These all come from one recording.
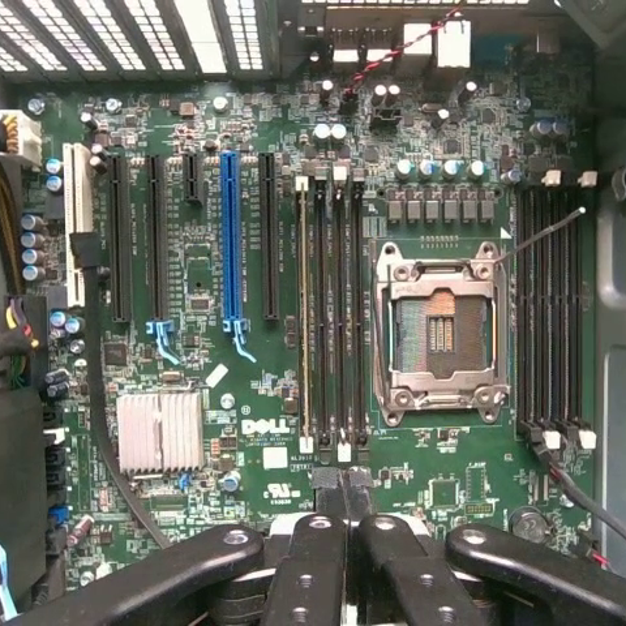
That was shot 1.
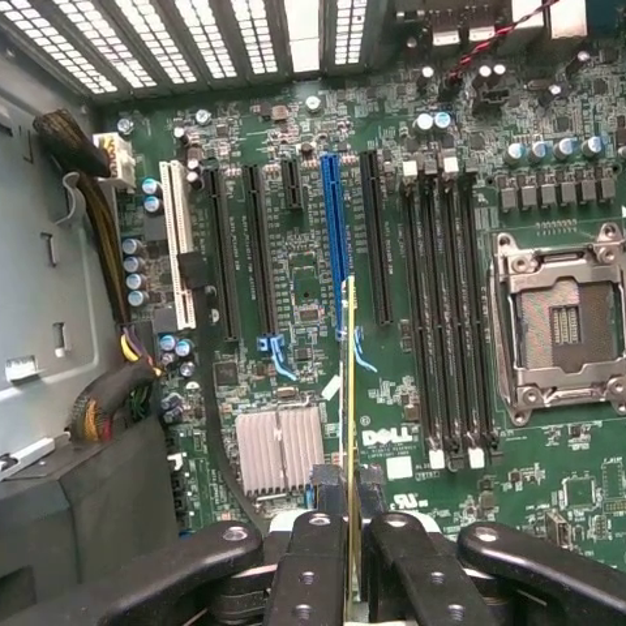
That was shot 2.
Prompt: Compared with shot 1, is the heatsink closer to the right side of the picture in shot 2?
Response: yes

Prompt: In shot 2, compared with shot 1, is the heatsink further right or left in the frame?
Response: right

